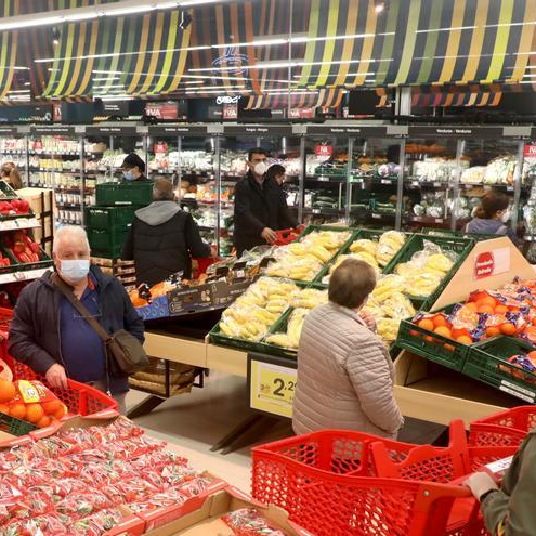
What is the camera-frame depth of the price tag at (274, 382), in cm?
438.3
